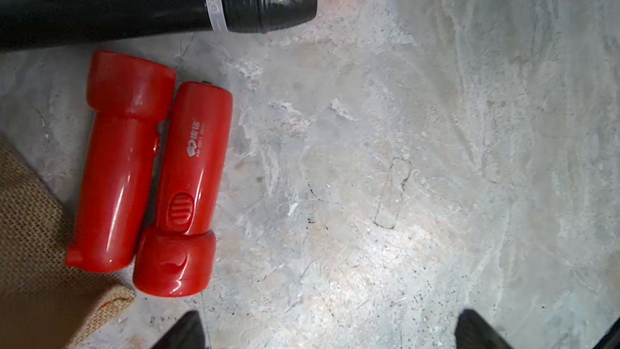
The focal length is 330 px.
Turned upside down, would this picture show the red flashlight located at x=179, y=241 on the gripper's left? No.
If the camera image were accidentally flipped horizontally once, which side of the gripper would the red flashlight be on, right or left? Right.
